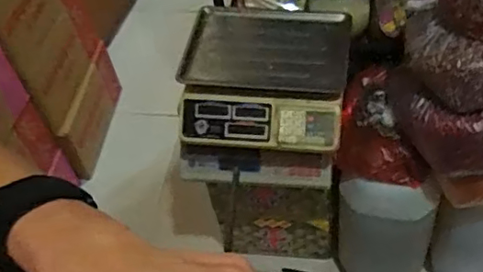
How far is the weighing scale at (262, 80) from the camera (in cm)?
118.3
